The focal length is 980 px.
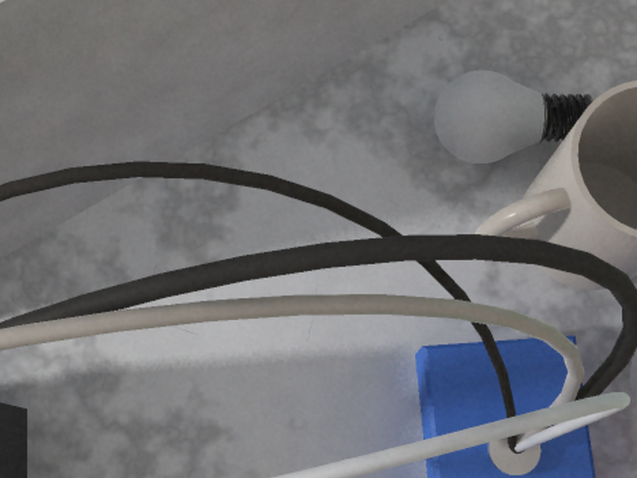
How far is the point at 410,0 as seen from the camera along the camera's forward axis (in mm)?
530

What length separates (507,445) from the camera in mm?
462

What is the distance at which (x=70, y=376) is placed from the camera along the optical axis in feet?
1.68

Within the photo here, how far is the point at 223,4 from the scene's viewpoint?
414 mm

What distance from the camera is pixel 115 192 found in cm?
53.6

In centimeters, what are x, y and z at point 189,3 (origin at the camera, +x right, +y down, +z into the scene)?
(-5.3, -9.6, 39.7)

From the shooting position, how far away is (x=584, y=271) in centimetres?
28.0

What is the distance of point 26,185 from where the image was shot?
249mm

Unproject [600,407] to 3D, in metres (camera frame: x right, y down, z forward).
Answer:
(0.077, 0.046, 0.275)

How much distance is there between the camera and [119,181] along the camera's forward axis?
0.53 metres

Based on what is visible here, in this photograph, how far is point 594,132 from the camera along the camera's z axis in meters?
0.49
